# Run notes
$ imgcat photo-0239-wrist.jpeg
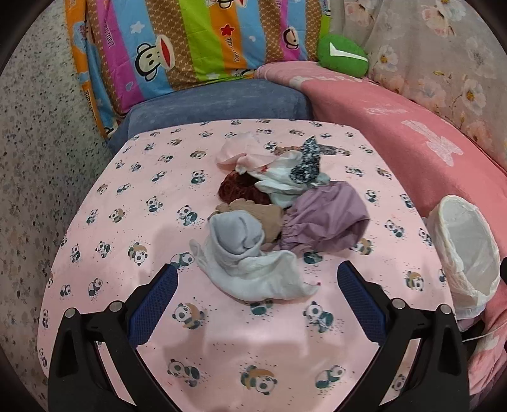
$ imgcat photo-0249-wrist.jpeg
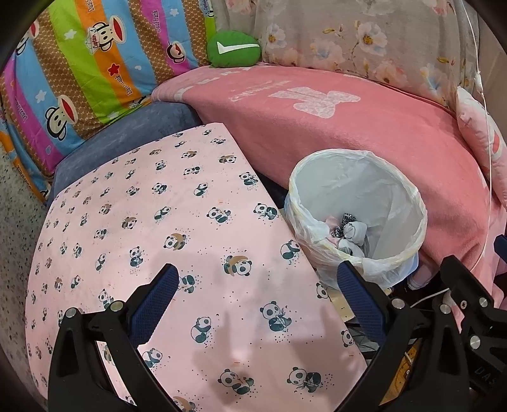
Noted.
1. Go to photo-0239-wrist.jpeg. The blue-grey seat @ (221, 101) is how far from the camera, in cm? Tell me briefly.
Roughly 61.5 cm from the viewpoint.
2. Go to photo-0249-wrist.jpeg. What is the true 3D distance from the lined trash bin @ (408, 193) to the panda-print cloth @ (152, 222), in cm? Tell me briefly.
44.4 cm or so.
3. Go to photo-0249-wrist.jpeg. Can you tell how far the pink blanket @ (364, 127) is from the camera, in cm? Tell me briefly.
Maybe 36.7 cm.
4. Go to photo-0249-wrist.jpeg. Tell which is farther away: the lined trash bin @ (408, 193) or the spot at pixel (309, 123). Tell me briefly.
The spot at pixel (309, 123).
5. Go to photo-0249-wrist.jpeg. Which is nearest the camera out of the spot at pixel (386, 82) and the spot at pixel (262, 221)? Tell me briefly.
Closer: the spot at pixel (262, 221)
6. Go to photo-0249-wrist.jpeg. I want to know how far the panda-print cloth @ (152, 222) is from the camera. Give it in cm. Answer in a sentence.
The camera is 28.4 cm from the panda-print cloth @ (152, 222).
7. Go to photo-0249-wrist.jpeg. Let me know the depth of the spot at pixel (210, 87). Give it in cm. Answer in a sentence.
The depth is 64.1 cm.
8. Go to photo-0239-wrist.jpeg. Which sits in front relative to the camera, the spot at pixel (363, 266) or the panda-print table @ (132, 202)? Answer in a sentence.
The spot at pixel (363, 266) is closer to the camera.
